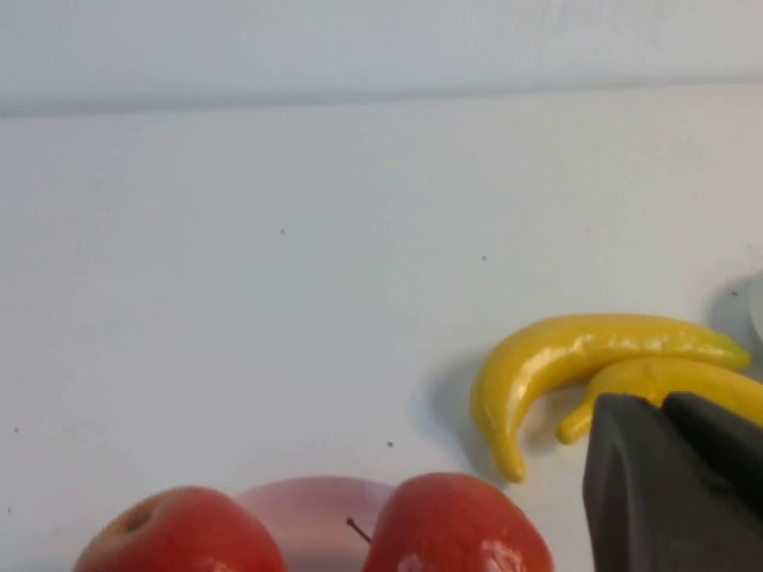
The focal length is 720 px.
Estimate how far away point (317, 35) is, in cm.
65.0
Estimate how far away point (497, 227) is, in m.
0.54
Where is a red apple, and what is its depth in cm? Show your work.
Location: (444, 521)
Opposite edges: (377, 522), (531, 522)
Apparent size = 531 − 377 = 154 px
Physical size ≈ 5.7 cm
Depth = focal length × physical size ÷ apparent size = 720 × 5.7 ÷ 154 = 26.6 cm
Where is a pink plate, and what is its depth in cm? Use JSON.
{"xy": [305, 511], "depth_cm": 35.0}
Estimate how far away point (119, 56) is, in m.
0.64
